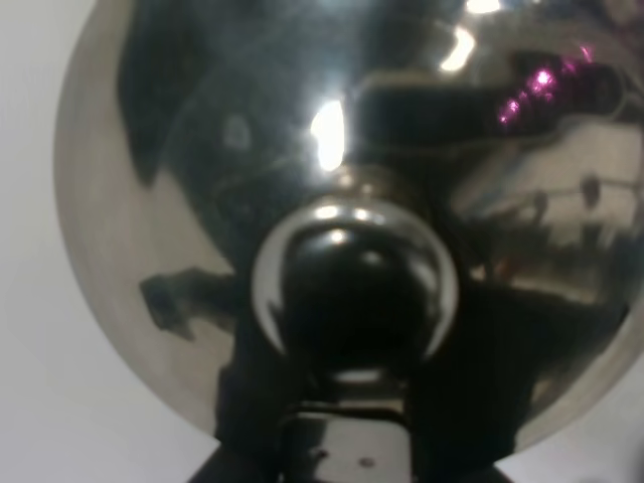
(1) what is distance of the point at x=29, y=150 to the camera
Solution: ~351 mm
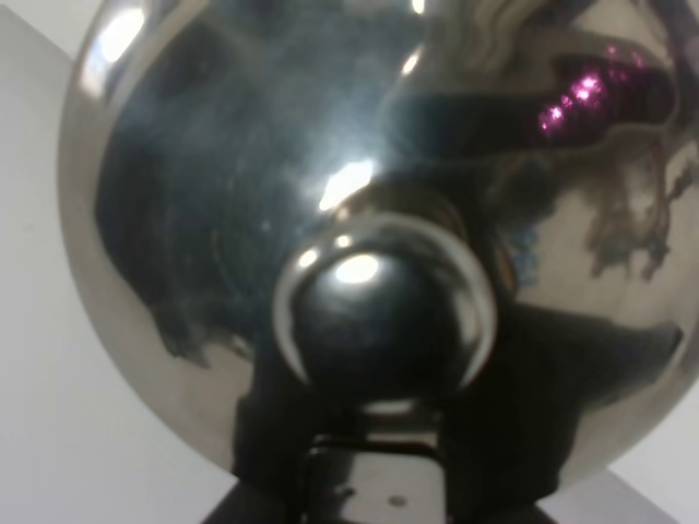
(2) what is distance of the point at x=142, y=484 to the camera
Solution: ~354 mm
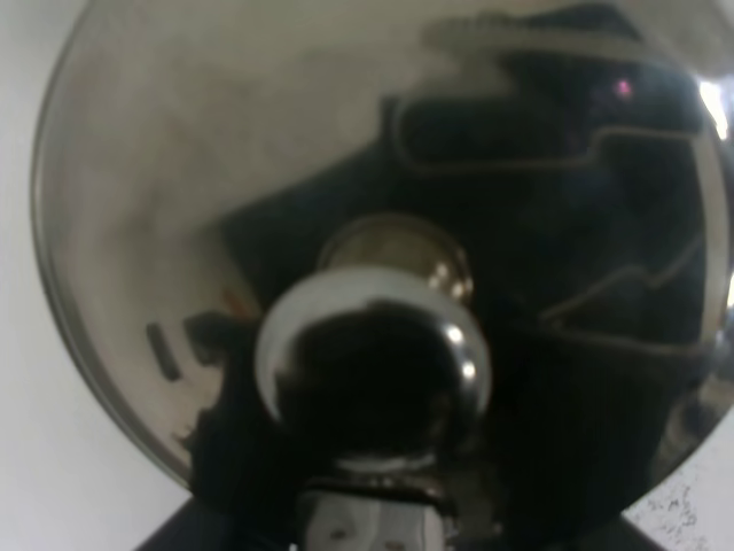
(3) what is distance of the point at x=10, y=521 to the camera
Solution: ~203 mm
